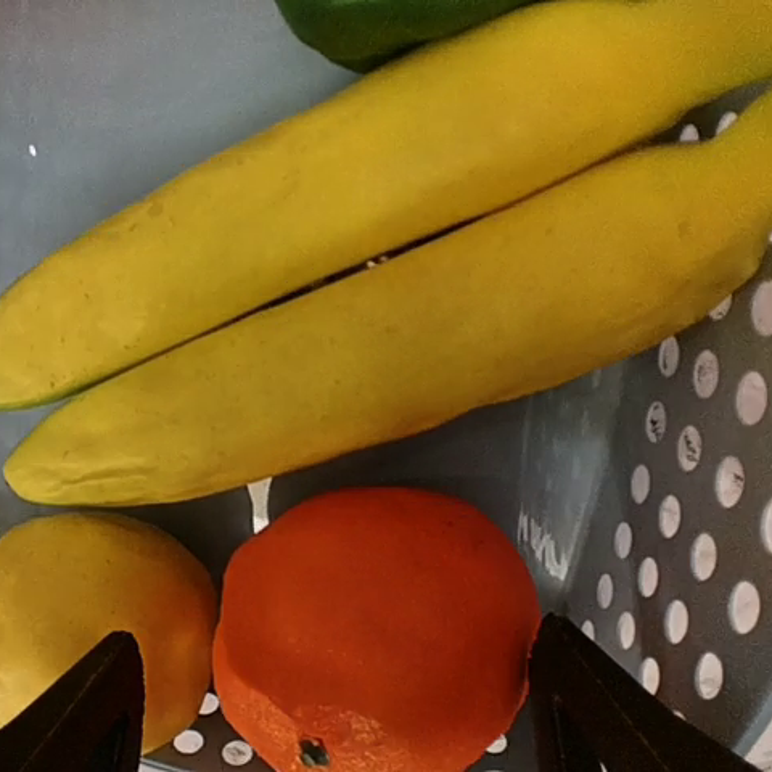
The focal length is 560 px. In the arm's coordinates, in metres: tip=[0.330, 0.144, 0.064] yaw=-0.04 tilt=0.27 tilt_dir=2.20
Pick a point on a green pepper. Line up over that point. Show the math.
Green pepper: pixel (362, 32)
Spot straight below the gripper: (332, 663)
Error right in the picture ≈ 0.005 m
Error up in the picture ≈ 0.109 m
Picture right, in the arm's axes = (cos(yaw), sin(yaw)) = (cos(-0.04), sin(-0.04)) = (0.999, -0.040)
Picture up, in the arm's axes = (-sin(yaw), cos(yaw)) = (0.040, 0.999)
Move = error right × picture right + error up × picture up = 0.005 × (0.999, -0.040) + 0.109 × (0.040, 0.999) = (0.009, 0.109) m
New position = tip + move = (0.330, 0.144) + (0.009, 0.109) = (0.339, 0.253) m
Distance to move = √(0.009² + 0.109²) = 0.109 m
Lined up before moving (within 0.02 m)? 0.109 ≥ 0.02, so no
